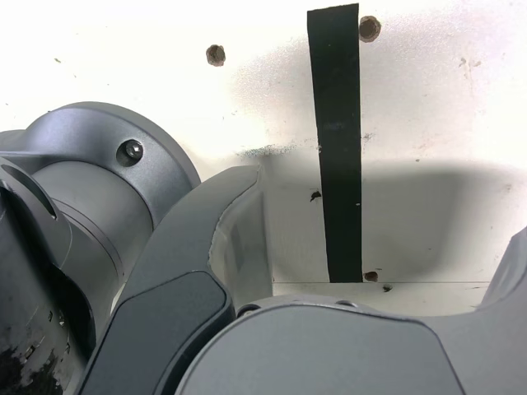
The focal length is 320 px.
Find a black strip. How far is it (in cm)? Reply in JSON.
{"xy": [332, 26], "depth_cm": 12.9}
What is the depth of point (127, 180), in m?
0.154
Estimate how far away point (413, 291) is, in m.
0.196
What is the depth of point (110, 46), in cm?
14.5
